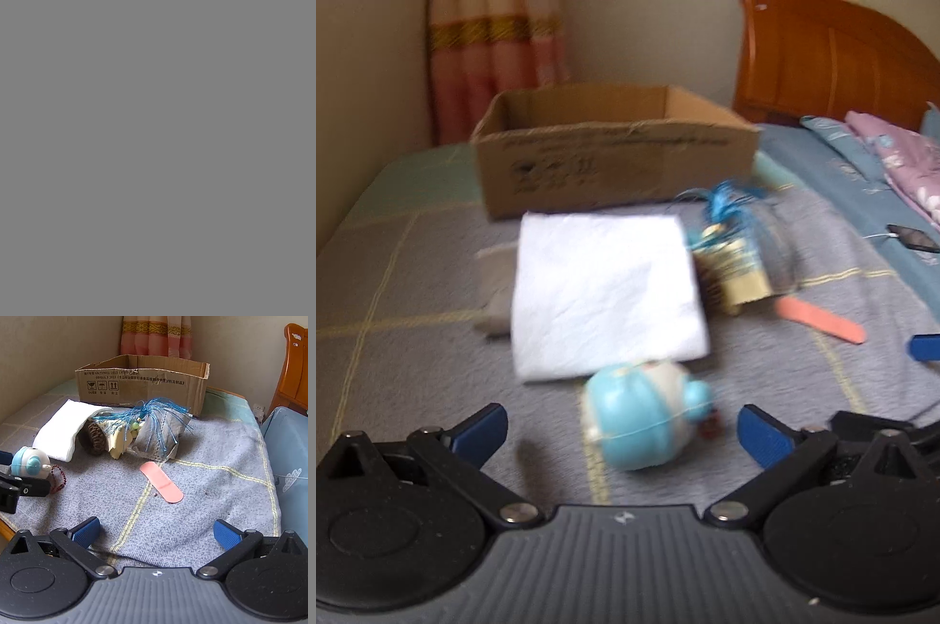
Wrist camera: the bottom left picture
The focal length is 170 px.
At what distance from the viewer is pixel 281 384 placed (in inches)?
29.75

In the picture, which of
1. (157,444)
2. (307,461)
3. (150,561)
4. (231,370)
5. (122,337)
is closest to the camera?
(150,561)

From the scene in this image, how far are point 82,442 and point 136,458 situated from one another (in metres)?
0.076

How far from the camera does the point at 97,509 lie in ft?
0.538

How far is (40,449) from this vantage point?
0.673ft

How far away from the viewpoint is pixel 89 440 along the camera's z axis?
8.25 inches

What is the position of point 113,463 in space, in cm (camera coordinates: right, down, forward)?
(-4.9, -0.9, 21.2)

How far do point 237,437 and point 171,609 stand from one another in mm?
280

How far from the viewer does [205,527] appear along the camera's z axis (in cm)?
14.9

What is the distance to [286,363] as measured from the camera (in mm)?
678

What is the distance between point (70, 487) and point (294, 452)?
79.9 centimetres

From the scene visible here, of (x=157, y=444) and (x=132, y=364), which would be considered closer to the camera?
(x=157, y=444)

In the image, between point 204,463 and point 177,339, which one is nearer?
point 204,463

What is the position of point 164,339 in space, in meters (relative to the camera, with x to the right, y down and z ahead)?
(0.047, -0.627, 0.674)

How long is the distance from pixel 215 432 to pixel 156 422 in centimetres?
10.8

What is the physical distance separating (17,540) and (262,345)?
1361 mm

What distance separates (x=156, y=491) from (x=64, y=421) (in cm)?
15.7

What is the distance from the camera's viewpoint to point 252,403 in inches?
42.37

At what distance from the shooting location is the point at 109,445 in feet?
0.674

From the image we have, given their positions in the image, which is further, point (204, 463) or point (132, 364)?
point (132, 364)

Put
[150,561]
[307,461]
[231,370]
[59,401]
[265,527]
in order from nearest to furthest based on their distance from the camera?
[150,561] → [265,527] → [59,401] → [307,461] → [231,370]

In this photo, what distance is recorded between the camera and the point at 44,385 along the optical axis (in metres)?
0.417

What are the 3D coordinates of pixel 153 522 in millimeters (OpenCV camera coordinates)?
(0, 47, 154)
